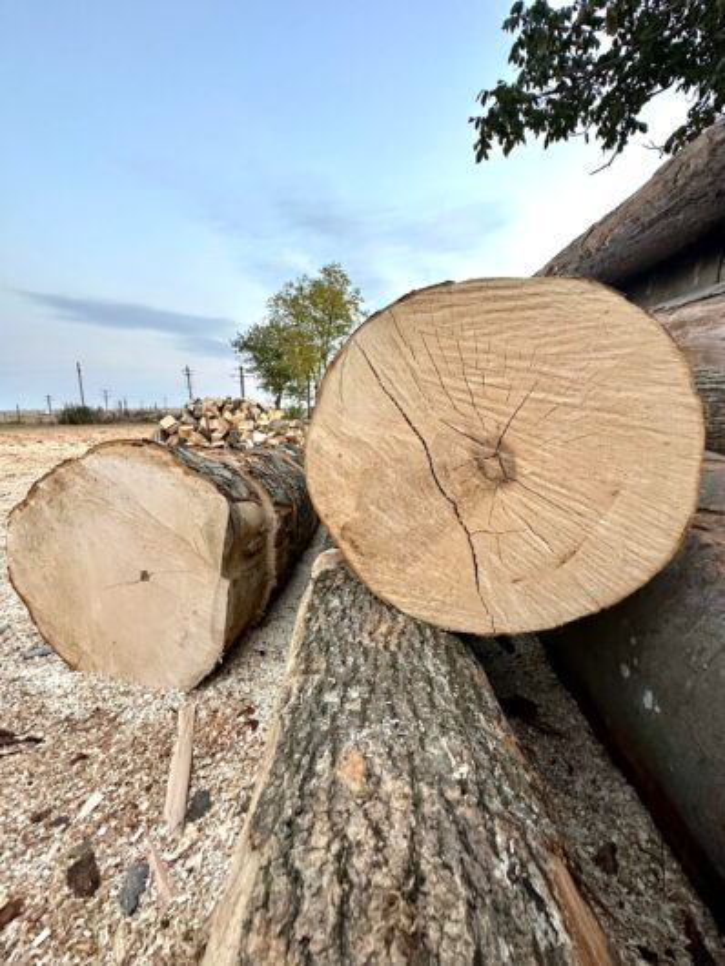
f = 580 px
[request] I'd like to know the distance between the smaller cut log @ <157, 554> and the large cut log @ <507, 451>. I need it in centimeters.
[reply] 74 centimeters
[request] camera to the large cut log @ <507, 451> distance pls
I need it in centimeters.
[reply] 88 centimeters
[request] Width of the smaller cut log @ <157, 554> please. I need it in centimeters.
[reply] 53 centimeters
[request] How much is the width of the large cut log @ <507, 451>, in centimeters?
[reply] 53 centimeters
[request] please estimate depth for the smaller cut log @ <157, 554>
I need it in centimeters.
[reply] 119 centimeters
